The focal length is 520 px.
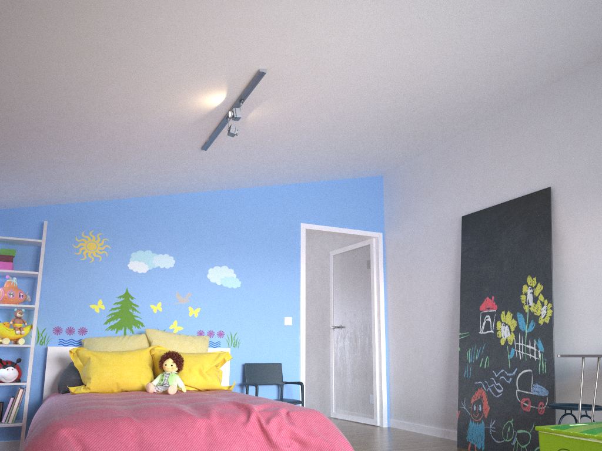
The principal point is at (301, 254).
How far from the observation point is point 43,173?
369cm

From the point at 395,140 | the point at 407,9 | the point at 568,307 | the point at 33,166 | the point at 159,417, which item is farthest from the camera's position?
the point at 395,140

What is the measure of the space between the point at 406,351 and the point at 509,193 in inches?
77.7

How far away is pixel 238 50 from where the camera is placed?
100 inches

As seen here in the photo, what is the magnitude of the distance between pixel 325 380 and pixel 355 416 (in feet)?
3.43

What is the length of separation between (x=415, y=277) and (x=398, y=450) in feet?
6.11

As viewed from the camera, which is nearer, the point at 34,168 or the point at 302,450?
the point at 302,450

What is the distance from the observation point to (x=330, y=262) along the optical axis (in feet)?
22.1

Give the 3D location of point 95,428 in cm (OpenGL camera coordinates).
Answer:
(-98, -83, -248)

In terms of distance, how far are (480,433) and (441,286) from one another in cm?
142

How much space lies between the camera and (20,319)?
4.08 m

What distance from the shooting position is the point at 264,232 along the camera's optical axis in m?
5.33

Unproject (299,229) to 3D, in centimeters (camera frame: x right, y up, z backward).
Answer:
(-2, 26, -552)

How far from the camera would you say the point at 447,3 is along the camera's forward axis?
2503 millimetres

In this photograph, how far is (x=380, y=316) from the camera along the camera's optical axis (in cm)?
576

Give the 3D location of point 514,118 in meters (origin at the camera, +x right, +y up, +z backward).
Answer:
(1.79, 1.14, -4.38)

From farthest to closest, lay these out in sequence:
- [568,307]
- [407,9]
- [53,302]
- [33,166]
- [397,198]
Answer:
[397,198] > [53,302] > [568,307] > [33,166] > [407,9]

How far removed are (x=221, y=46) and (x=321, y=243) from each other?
16.6 ft

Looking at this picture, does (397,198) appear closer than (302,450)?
No

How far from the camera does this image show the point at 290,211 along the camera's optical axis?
18.1 feet

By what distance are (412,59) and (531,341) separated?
7.30 feet

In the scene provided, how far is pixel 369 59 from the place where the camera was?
2.94 m

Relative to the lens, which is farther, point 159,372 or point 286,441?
point 159,372
